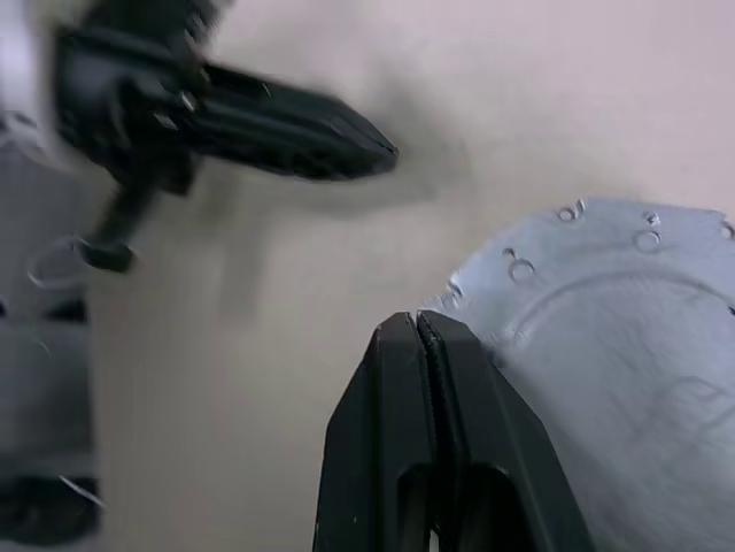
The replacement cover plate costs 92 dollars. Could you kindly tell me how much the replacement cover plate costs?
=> 92 dollars
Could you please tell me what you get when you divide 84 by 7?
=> Dividing 84 by 7 gives 12.
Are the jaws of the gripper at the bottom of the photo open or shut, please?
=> Shut, or very nearly so
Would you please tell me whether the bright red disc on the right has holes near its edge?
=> The disc does have holes near its edge, but it is silvery grey rather than bright red.
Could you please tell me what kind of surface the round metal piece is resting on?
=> It is resting on a plain, pale beige surface, like a tabletop.
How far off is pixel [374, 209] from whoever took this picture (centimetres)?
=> Roughly 17.8 centimeters
